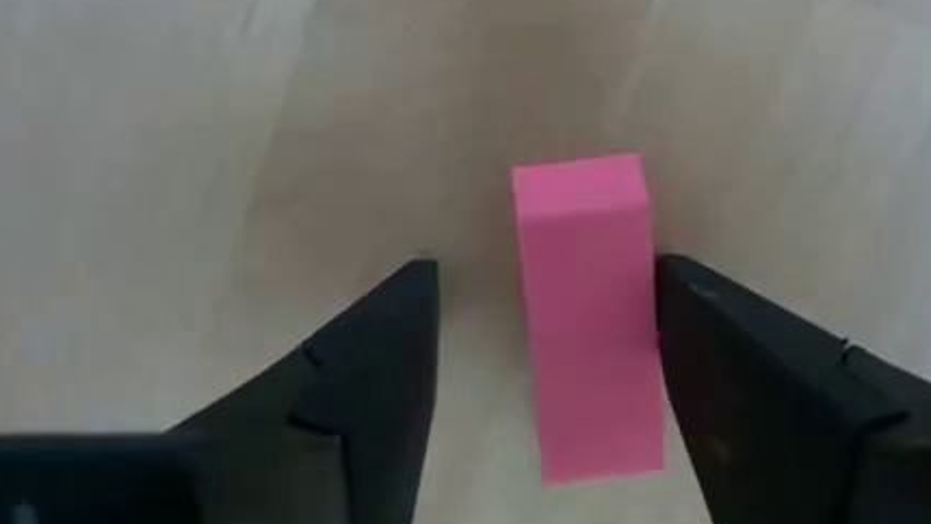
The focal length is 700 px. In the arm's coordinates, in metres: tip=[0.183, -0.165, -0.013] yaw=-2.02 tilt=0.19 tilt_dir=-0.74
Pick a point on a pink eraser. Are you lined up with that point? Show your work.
Pink eraser: at (587, 315)
Going straight down, the gripper lands at: (543, 296)
Offset right in the image ≈ 0.005 m
Offset up in the image ≈ 0.001 m
Image right, in the arm's axes = (cos(yaw), sin(yaw)) = (cos(-2.02), sin(-2.02)) = (-0.434, -0.901)
Image up, in the arm's axes = (-sin(yaw), cos(yaw)) = (0.901, -0.434)
Move = offset right × image right + offset up × image up = 0.005 × (-0.434, -0.901) + 0.001 × (0.901, -0.434) = (-0.001, -0.005) m
Goal = tip + move = (0.183, -0.165) + (-0.001, -0.005) = (0.182, -0.170) m
Distance to move = √((-0.001)² + (-0.005)²) = 0.005 m
Lined up (within 0.02 m)? 0.005 < 0.02, so yes
